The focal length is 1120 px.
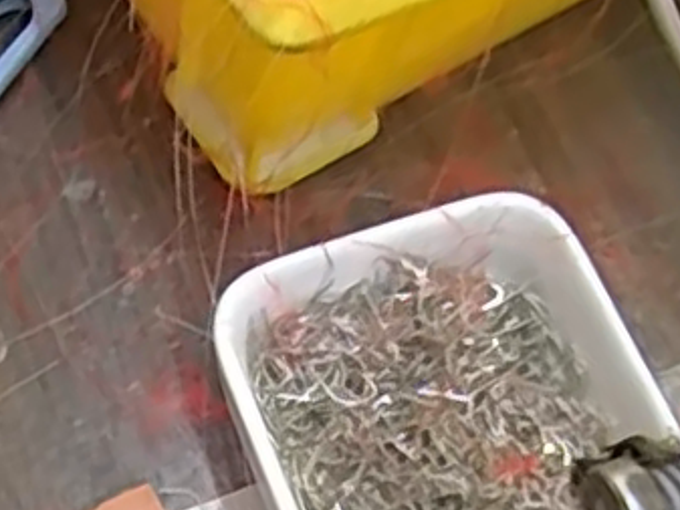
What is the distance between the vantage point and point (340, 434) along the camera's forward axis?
0.789 feet

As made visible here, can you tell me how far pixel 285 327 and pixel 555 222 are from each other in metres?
0.062

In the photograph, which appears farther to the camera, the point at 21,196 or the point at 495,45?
the point at 495,45

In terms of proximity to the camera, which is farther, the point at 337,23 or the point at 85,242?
the point at 85,242

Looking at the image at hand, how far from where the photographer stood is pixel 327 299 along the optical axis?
252 mm

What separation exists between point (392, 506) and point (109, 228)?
9.6 centimetres

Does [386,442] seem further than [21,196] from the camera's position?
No

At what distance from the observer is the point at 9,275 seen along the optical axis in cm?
26.1

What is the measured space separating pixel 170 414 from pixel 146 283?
3.3 centimetres

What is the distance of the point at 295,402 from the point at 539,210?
2.62 inches

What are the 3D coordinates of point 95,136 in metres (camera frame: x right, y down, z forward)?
(-0.061, -0.030, 0.278)

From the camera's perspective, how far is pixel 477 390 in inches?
9.28

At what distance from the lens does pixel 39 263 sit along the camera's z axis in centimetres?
26.3

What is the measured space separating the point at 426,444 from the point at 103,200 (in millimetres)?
99

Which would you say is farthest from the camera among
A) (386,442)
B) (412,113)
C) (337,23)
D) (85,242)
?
(412,113)

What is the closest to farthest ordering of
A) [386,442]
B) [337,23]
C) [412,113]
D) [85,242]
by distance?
[337,23] → [386,442] → [85,242] → [412,113]

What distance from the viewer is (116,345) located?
0.842ft

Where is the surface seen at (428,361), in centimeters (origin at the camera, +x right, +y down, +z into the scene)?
(1.9, 2.3, 24.4)

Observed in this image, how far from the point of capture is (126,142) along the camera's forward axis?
0.916 ft

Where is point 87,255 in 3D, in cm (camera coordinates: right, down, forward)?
(-6.1, 0.0, 26.6)

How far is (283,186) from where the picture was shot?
275 millimetres

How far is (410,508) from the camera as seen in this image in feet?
0.766

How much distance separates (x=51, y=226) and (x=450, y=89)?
109 millimetres
